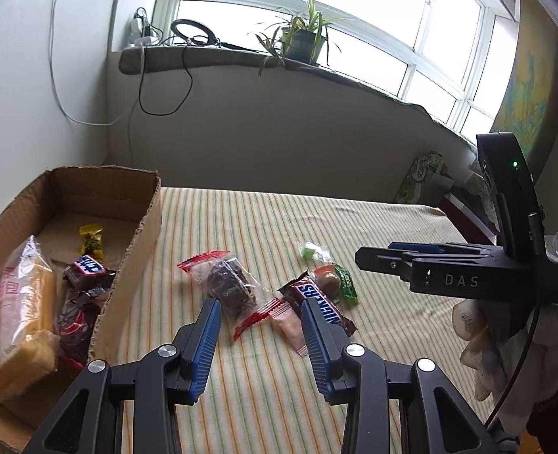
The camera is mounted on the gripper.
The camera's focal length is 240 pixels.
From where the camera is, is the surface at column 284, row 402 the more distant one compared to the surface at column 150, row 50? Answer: no
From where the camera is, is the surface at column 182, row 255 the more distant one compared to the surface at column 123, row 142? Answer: no
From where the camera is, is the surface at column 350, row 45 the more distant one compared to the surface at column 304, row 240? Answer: yes
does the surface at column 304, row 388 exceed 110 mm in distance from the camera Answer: yes
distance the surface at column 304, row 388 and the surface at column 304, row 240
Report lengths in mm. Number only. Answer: 172
